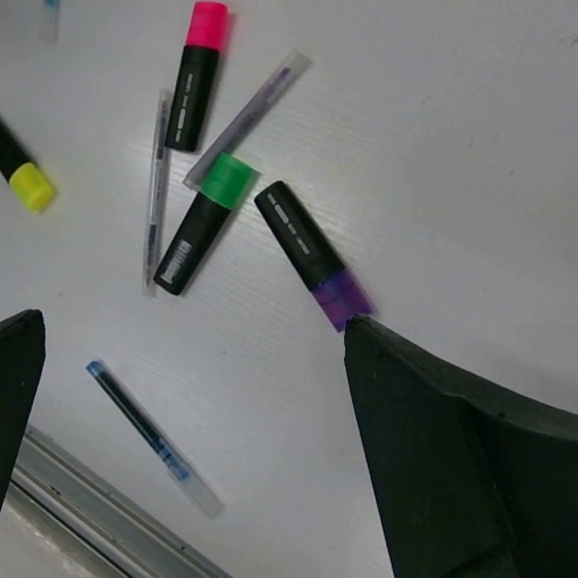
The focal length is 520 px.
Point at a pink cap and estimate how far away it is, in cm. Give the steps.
Location: (208, 25)
Edges: (204, 47), (212, 1)
Apparent span = √((212 − 204)² + (47 − 1)²) = 47 px
Real span ≈ 3.2 cm
Distance = focal length × real span ÷ apparent span = 520 × 3.2 ÷ 47 = 35.4 cm
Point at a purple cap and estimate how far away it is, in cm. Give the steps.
Location: (340, 296)
Edges: (324, 312), (360, 288)
Apparent span = √((360 − 324)² + (312 − 288)²) = 43 px
Real span ≈ 2.7 cm
Distance = focal length × real span ÷ apparent span = 520 × 2.7 ÷ 43 = 32.7 cm
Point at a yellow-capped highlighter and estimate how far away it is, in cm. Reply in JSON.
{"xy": [35, 191], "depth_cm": 41.5}
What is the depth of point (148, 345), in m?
0.386
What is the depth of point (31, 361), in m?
0.138
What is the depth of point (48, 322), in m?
0.422
